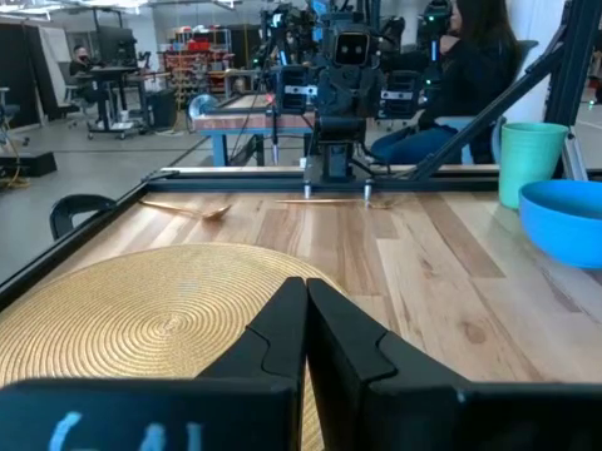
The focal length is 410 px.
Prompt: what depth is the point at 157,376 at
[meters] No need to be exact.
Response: 0.33 m.

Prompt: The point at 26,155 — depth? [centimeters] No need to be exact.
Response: 416 cm.

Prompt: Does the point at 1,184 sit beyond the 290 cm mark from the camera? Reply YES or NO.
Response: YES.

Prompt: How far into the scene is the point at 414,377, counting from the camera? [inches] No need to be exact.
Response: 2 in.

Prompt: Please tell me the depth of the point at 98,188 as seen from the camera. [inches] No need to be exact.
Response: 157 in.

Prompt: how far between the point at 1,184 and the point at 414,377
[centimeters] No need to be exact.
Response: 494 cm.

